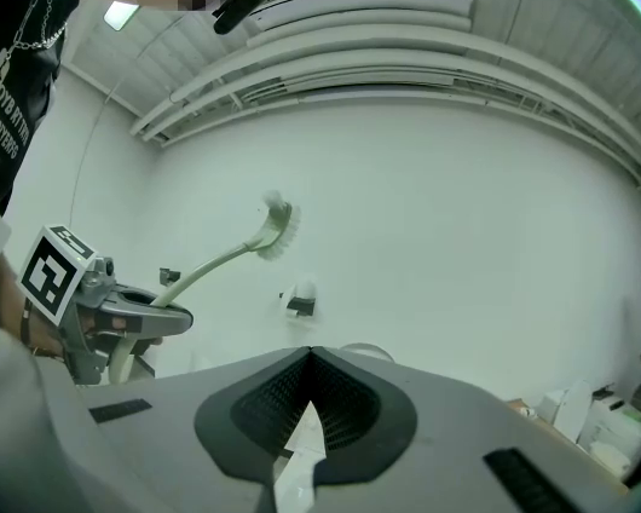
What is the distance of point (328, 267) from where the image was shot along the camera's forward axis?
1.022 metres

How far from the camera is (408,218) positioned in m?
0.965

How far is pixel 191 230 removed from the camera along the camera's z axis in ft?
4.416

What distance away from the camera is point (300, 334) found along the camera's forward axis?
0.990 metres

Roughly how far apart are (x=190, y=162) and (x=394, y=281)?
2169 millimetres

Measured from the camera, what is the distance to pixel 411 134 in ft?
3.427

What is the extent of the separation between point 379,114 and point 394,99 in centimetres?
22.9

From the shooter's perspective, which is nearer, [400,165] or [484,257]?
[484,257]

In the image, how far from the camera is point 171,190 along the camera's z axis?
1.545 metres

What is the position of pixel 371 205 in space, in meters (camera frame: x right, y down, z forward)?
(0.301, -0.300, 1.026)

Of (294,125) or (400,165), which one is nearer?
(400,165)

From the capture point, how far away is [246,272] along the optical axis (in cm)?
114.4

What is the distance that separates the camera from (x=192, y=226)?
1.350m

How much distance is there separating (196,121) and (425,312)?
9.923 feet

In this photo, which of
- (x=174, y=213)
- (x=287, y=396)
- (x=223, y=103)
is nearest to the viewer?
(x=287, y=396)

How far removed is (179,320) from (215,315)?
3.915 feet

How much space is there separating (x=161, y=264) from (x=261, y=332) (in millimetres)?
1257

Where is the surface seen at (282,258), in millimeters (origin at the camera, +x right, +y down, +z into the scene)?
(-234, 11, 1099)

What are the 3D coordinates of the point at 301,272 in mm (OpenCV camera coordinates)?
(-110, 96, 1053)

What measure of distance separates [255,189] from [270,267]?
60.2 centimetres

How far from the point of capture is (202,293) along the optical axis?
47.55 inches

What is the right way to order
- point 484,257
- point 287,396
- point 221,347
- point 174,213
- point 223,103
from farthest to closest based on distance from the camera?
point 223,103, point 174,213, point 221,347, point 484,257, point 287,396

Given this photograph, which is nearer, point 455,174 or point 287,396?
point 287,396
